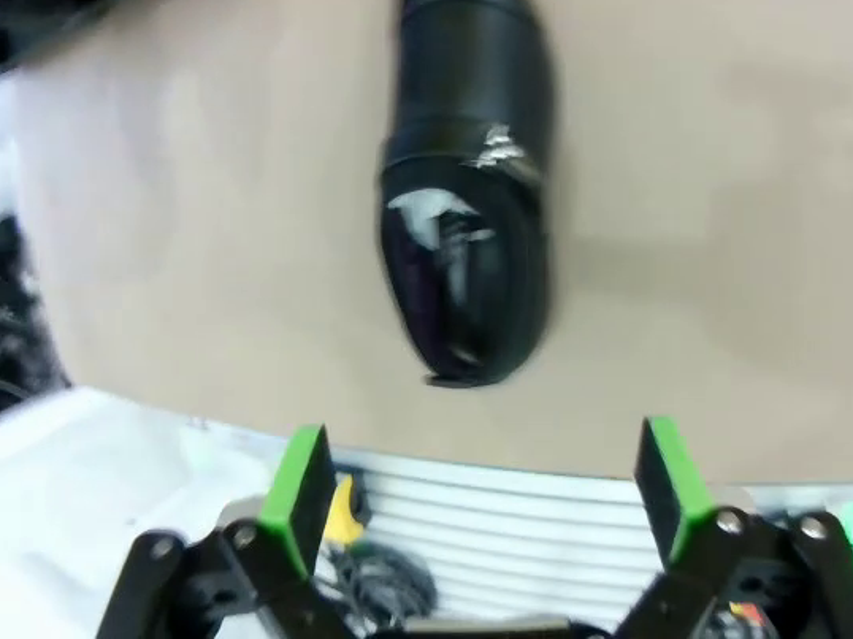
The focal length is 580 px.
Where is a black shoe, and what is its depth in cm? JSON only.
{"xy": [468, 148], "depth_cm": 26.7}
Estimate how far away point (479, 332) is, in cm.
29.0
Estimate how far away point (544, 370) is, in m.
0.375
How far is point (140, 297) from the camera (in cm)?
51.0
